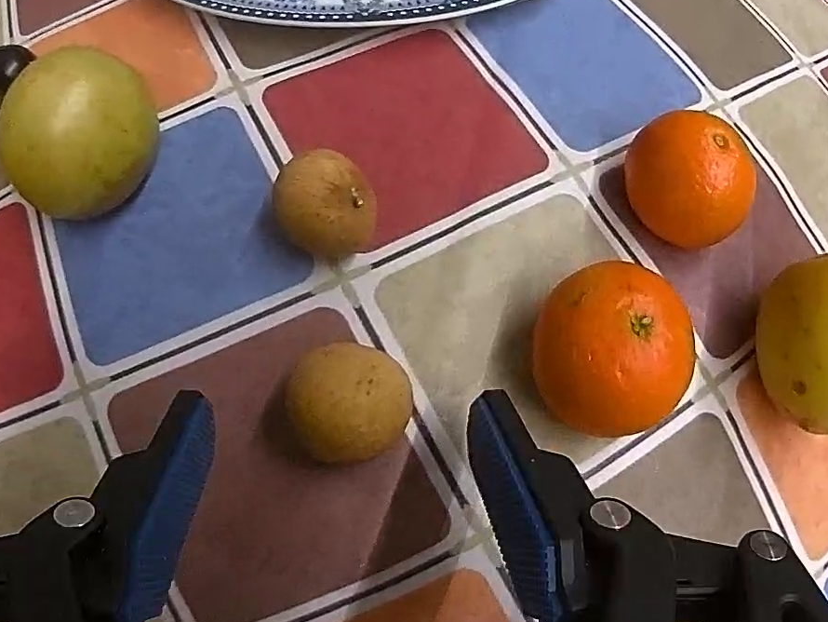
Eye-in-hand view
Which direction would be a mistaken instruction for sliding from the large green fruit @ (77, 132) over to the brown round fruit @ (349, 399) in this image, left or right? left
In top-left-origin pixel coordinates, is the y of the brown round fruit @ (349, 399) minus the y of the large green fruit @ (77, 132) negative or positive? positive
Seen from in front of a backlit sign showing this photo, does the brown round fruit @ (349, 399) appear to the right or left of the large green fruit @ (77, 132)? right
